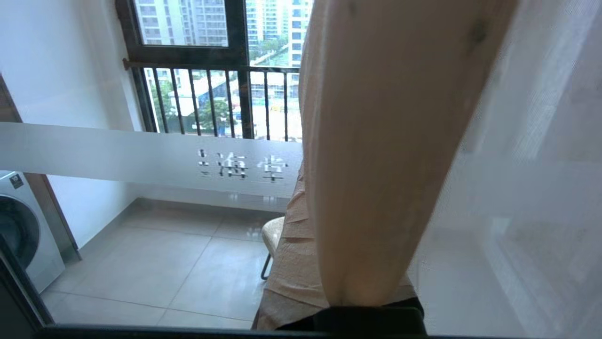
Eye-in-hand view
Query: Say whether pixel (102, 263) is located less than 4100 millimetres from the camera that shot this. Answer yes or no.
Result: Yes.
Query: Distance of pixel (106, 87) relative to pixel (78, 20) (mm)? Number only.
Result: 394
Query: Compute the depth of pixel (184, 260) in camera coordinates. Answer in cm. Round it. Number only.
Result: 189
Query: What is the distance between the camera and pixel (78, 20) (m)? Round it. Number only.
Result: 1.70
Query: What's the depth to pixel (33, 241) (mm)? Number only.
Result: 1534
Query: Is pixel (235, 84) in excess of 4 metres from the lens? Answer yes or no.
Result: No.
